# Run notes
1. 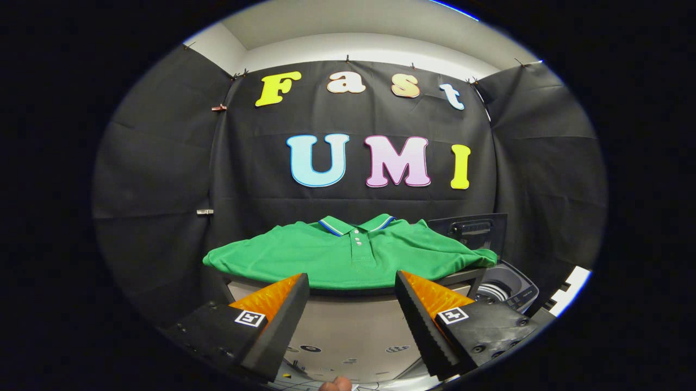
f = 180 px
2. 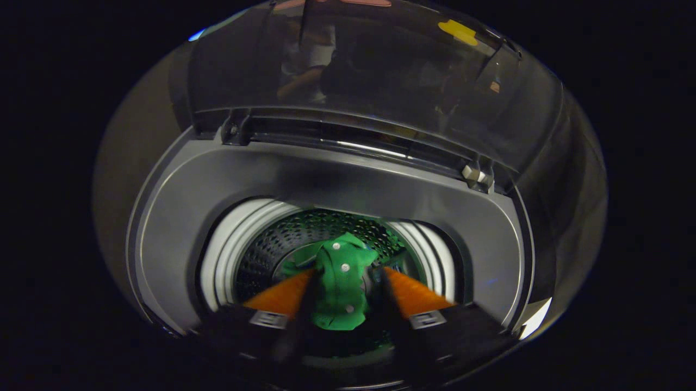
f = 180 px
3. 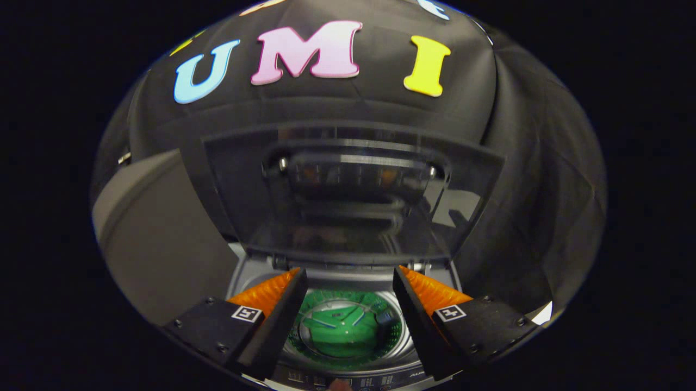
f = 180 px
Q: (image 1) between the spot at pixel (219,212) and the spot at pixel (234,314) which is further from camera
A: The spot at pixel (219,212).
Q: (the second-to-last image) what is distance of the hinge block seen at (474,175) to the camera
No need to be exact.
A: 138 mm.
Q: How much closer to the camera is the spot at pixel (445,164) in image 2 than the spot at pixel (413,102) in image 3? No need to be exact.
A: 332 mm.
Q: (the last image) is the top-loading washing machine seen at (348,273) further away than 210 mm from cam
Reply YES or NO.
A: YES.
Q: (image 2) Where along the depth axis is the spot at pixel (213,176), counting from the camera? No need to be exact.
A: 129 mm.
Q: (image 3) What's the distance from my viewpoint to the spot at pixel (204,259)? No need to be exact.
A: 181 mm.
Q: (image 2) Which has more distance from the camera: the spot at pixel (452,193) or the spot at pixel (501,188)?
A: The spot at pixel (501,188).
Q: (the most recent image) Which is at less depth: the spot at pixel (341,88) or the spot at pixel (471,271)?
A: The spot at pixel (341,88).
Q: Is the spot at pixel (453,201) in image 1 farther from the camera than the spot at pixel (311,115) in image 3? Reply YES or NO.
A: YES.
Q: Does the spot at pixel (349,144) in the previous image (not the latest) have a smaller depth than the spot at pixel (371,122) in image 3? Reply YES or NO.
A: YES.
